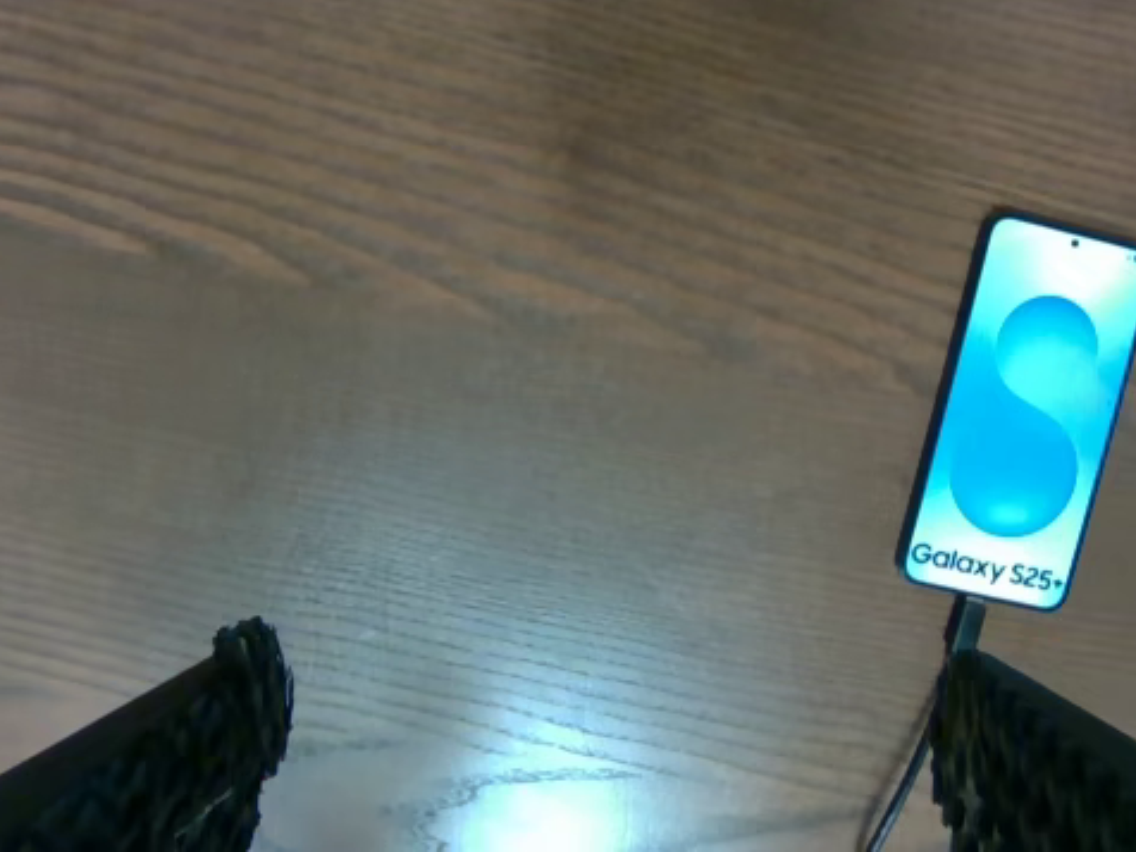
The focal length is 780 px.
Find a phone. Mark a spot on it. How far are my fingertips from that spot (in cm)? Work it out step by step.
Where the fingertips would meet: at (602, 698), depth ≈ 9.5 cm
Phone: at (1063, 280), depth ≈ 31.6 cm
Ahead = object depth − fingertip depth = 31.6 − 9.5 = 22.1 cm
Right of the fingertips ≈ 18.7 cm
Down from the fingertips ≈ -9.2 cm
Total distance = √(ahead² + right² + down²) = √(22.1² + 18.7² + (-9.2)²) = 30.4 cm
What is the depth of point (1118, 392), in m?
0.32
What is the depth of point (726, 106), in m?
0.31
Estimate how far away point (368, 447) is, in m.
0.31
